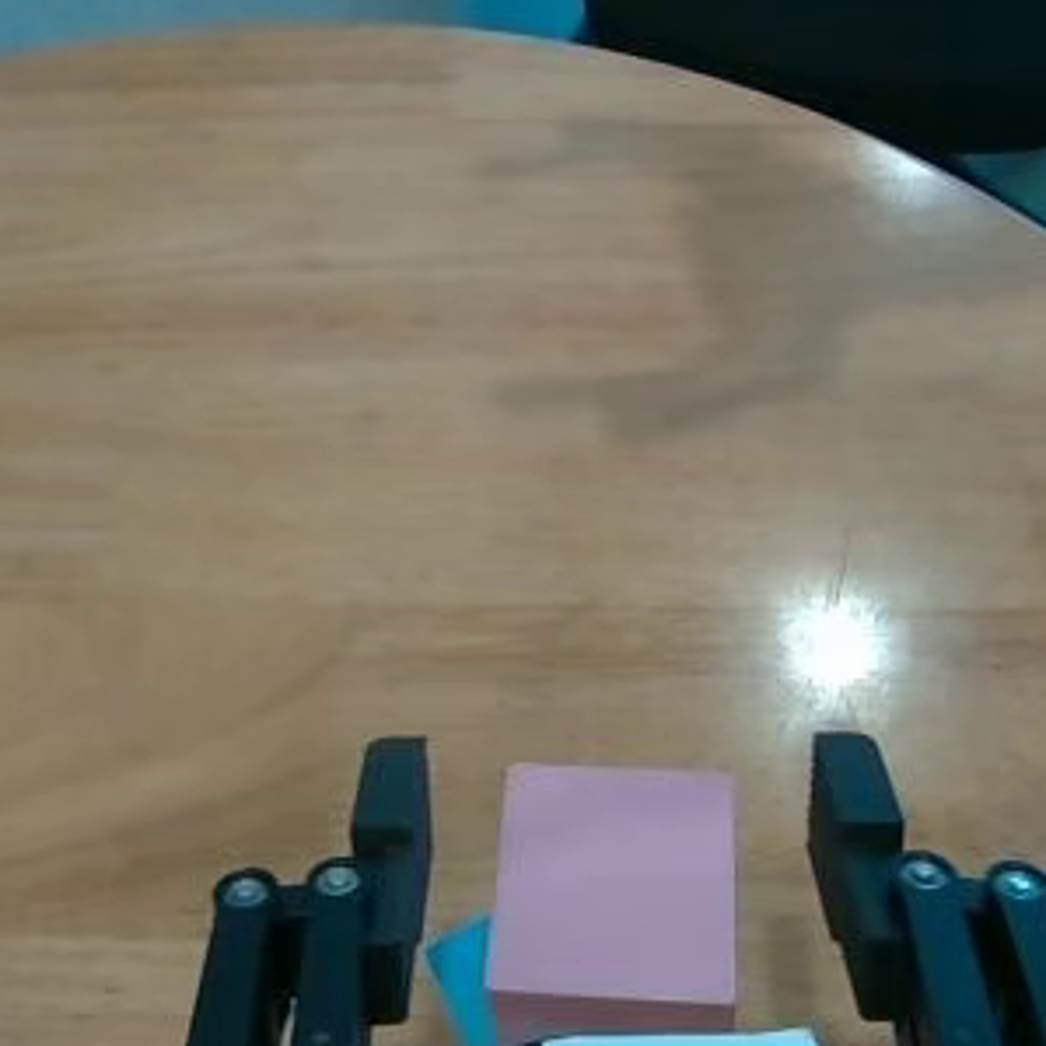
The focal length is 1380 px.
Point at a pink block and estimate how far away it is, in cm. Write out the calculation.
Location: (613, 890)
Endpoints: (495, 900), (736, 900)
Size in the image = 736 - 495 = 241 px
Physical size ≈ 2.7 cm
Distance = focal length * physical size / size in the image = 1380 * 2.7 / 241 = 15.5 cm
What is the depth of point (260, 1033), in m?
0.13
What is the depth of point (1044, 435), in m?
0.33
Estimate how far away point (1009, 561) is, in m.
0.31
